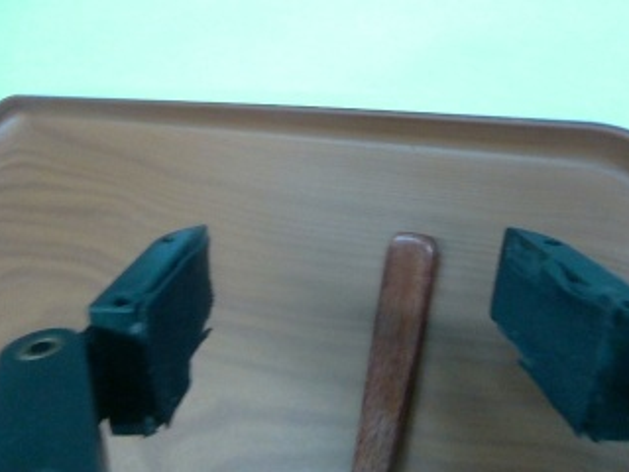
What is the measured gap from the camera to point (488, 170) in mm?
151

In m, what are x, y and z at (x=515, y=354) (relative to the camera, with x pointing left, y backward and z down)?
(-0.059, -0.126, 0.035)

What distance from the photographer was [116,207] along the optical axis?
213mm

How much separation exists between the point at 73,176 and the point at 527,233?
0.233 m

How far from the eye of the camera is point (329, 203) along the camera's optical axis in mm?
169

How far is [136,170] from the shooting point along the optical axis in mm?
218

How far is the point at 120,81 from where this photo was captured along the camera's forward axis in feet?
0.854

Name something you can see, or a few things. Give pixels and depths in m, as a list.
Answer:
- handle (396,345): 0.138 m

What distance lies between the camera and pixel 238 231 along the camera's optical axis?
180 mm

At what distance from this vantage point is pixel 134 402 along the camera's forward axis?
0.232ft

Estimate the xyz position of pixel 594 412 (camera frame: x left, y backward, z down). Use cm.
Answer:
(-4.7, -7.2, 3.0)

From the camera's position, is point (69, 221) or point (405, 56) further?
point (69, 221)

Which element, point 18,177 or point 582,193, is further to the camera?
point 18,177

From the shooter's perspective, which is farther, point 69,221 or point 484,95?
point 69,221

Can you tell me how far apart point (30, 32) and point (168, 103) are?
21.2 centimetres

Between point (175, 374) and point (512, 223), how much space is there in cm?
11.4

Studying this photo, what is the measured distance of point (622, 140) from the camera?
0.131 metres

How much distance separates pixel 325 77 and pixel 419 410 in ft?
0.484
